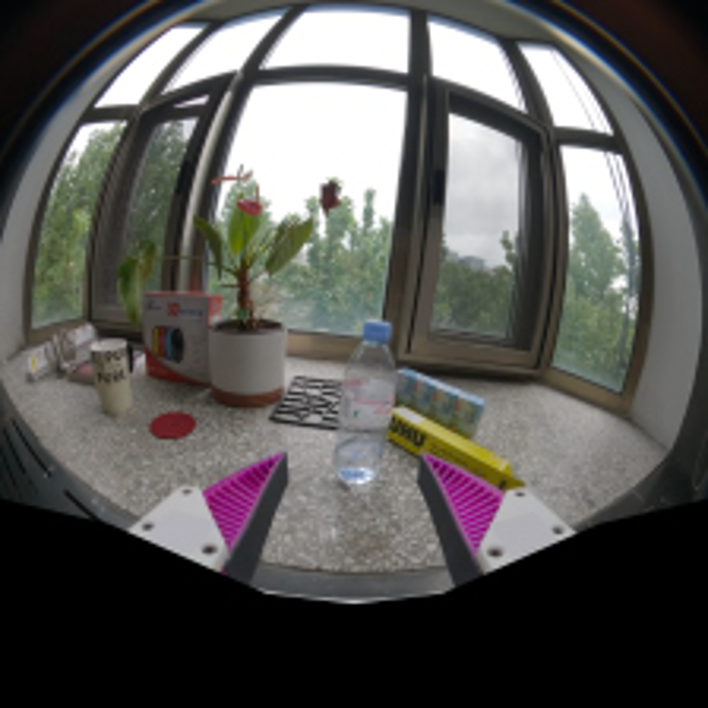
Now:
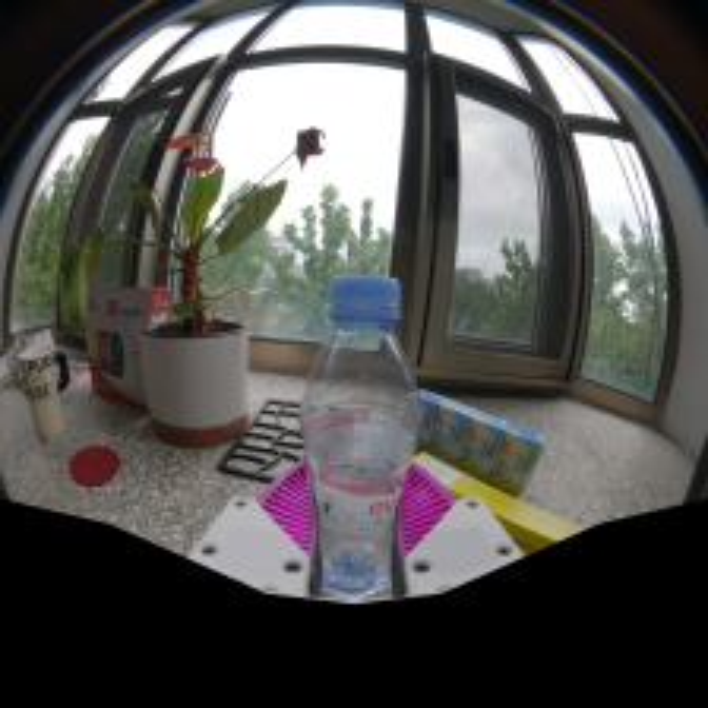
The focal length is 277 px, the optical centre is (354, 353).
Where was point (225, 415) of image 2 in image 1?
[271, 385]
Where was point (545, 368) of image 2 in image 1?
[516, 356]
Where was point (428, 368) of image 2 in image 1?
[415, 354]
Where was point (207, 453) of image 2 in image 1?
[259, 411]
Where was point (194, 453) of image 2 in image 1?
[250, 411]
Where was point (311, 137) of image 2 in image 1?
[330, 191]
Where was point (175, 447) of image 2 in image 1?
[235, 408]
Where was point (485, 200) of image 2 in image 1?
[467, 217]
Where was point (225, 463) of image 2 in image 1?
[274, 416]
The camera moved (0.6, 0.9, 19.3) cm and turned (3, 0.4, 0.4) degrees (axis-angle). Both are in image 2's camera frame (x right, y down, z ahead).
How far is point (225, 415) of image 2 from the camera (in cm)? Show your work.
Match in image 1: (271, 385)
Lens distortion: too large to triangulate
Depth ≈ 33.8 cm
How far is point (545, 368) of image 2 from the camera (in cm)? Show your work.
Match in image 1: (516, 356)
Lens distortion: too large to triangulate
Depth ≈ 66.7 cm
